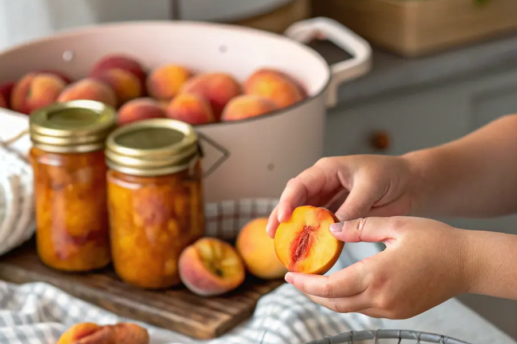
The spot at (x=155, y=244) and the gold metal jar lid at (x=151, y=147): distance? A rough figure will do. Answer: ~88 mm.
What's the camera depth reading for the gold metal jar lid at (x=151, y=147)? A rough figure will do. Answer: ~1099 mm.
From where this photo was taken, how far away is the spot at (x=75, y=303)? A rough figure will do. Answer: ~1106 mm.
